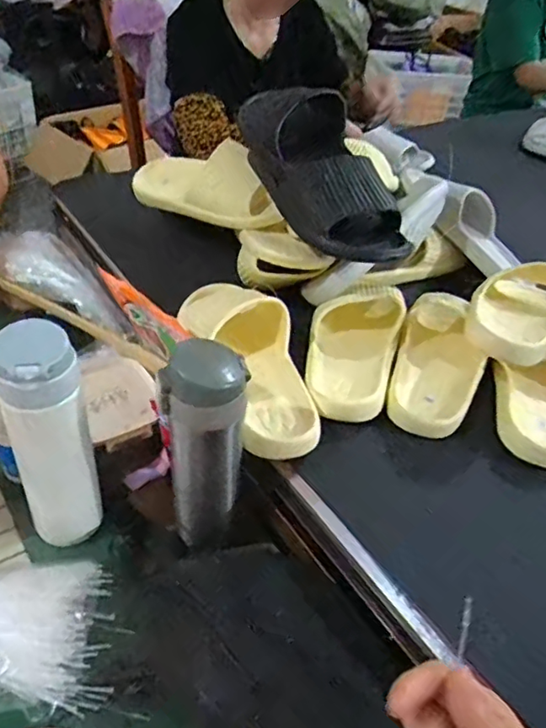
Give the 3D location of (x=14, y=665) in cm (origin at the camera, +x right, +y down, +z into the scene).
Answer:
(-20.2, 23.6, 45.4)

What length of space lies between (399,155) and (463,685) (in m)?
1.035

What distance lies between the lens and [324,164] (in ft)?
2.074

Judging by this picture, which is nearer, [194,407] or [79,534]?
[194,407]

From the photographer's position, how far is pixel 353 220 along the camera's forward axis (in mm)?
614

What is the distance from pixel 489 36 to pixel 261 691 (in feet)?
6.780

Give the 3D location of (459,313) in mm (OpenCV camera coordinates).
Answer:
(213, -58, 661)

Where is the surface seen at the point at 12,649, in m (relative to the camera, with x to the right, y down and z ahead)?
(-0.208, 0.227, 0.462)

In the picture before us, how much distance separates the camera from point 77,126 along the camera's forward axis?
264.1 cm

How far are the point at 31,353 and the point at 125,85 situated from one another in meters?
1.312

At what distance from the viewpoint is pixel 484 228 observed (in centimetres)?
87.2

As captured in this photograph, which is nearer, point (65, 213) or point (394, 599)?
point (394, 599)

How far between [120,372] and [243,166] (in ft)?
1.035

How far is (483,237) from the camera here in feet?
2.879

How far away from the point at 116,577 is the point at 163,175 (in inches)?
21.86

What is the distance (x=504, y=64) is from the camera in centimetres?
193.2

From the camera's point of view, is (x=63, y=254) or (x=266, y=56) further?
(x=266, y=56)

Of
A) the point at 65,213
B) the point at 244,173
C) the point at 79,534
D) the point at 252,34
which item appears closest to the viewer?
the point at 79,534

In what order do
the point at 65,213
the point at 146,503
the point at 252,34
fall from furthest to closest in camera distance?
the point at 252,34, the point at 65,213, the point at 146,503

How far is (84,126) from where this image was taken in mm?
2631

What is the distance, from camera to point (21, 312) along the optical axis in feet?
2.849

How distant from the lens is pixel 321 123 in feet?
2.121

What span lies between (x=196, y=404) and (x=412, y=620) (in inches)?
9.14
